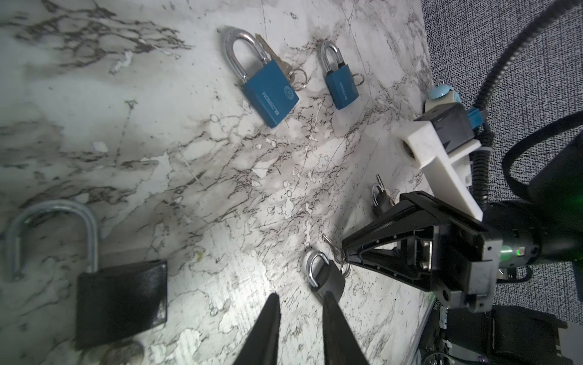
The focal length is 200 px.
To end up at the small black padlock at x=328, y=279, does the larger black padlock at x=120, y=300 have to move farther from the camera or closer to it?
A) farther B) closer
A)
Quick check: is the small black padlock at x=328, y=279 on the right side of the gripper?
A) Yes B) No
A)
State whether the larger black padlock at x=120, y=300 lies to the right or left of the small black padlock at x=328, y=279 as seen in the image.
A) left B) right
A)
